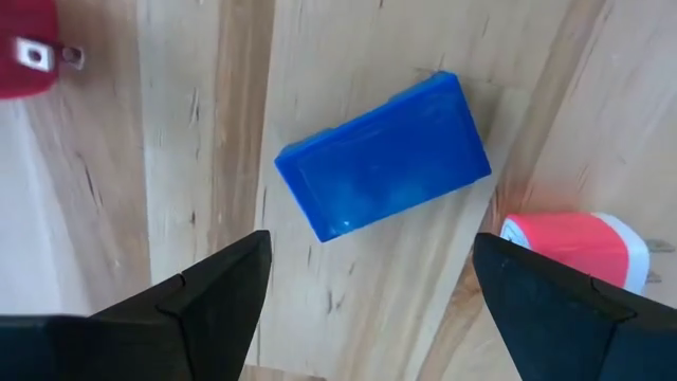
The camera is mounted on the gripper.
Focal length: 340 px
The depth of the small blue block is 0.106 meters.
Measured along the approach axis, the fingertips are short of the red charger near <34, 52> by 0.006 meters.
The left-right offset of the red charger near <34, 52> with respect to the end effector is 0.096 meters left.
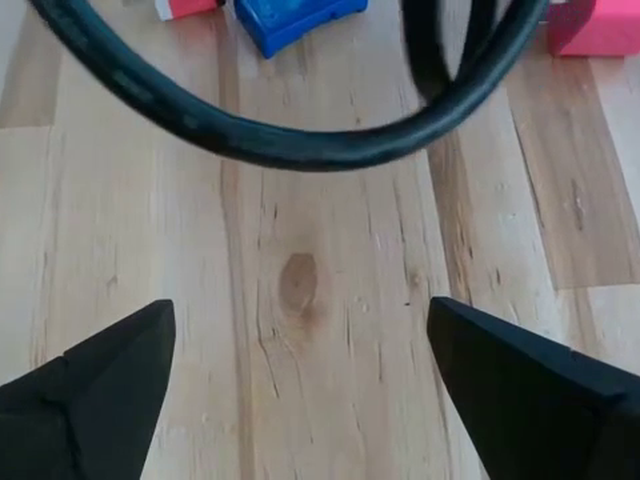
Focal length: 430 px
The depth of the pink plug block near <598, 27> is 0.193 meters.
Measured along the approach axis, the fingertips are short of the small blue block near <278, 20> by 0.139 meters.
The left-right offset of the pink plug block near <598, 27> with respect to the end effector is 0.138 meters right.
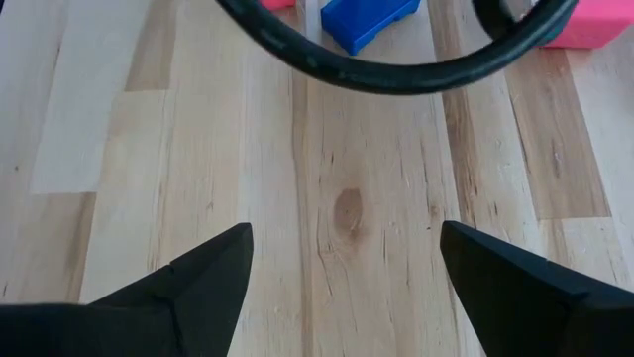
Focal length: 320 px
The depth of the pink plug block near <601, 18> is 0.189 meters.
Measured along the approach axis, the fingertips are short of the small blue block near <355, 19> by 0.137 meters.
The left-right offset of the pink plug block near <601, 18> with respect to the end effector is 0.154 meters right.
